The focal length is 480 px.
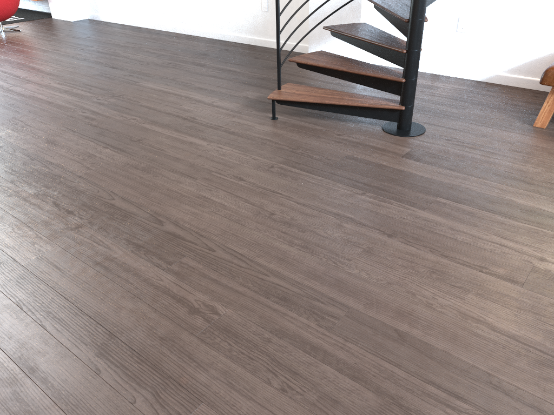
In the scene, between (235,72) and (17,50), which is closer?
(235,72)

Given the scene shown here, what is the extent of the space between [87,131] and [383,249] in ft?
8.00

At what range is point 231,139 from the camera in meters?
3.33

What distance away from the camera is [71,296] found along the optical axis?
1.96 m

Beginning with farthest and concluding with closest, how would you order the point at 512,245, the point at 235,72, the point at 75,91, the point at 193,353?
the point at 235,72
the point at 75,91
the point at 512,245
the point at 193,353

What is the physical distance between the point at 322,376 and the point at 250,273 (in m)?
0.61

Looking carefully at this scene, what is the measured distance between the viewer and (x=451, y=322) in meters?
1.78

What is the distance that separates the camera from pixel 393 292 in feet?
6.35

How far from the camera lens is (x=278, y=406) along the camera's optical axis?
1.49 m

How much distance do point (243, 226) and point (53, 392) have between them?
44.0 inches

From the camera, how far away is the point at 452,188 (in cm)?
266

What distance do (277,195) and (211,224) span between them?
0.44m

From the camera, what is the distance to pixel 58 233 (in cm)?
236

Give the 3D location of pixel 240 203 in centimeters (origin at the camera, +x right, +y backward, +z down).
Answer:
(-20, -257, -2)

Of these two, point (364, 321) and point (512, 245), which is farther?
point (512, 245)

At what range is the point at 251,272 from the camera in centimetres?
207

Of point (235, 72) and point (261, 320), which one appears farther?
point (235, 72)

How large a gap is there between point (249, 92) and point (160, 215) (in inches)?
81.7

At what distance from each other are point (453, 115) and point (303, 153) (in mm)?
1313

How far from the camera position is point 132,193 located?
270cm

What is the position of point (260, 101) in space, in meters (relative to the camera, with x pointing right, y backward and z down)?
(-0.14, -4.03, -0.89)

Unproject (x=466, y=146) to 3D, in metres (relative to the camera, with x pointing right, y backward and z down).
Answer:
(1.24, -3.14, -0.40)

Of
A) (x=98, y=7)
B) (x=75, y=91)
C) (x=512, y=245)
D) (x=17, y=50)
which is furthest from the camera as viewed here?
(x=98, y=7)
